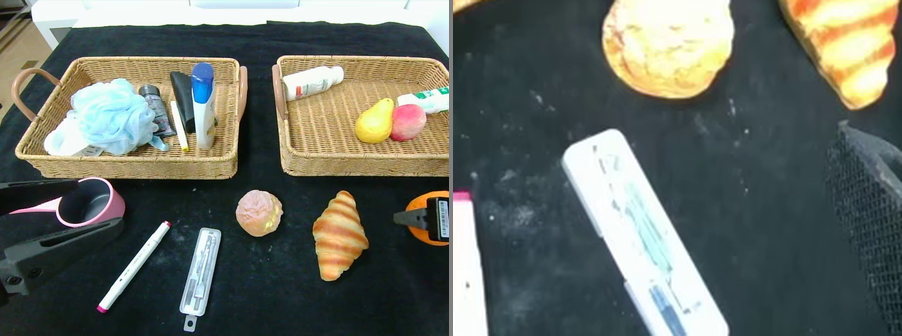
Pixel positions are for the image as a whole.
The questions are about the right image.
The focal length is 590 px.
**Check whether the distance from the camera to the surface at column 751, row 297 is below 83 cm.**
yes

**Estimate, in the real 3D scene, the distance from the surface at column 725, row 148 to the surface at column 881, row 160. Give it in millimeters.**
253 mm

